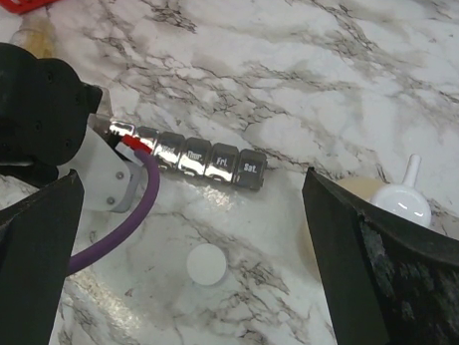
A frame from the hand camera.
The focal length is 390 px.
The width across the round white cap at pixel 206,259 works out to 3.8 centimeters.
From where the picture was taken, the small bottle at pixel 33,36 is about 45.8 centimeters away.
